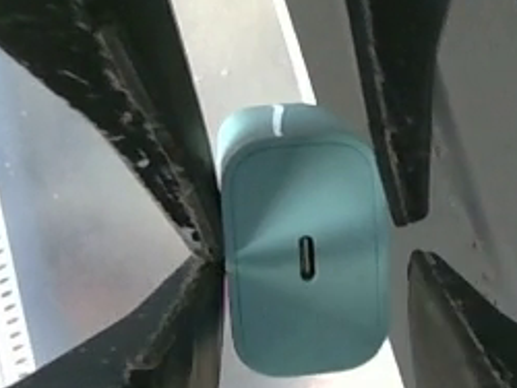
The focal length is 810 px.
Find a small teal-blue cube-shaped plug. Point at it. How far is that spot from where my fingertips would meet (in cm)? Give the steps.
Where the fingertips would meet: at (314, 263), depth ≈ 14.9 cm
Small teal-blue cube-shaped plug: at (300, 178), depth ≈ 13.4 cm
Forward = object depth - fingertip depth = 13.4 - 14.9 = -1.5 cm
Right of the fingertips ≈ -0.2 cm
Down from the fingertips ≈ -1.6 cm
Total distance = √(forward² + right² + down²) = √((-1.5)² + (-0.2)² + (-1.6)²) = 2.2 cm
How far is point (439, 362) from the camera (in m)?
0.100
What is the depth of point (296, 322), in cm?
13.8
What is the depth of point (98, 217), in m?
0.550
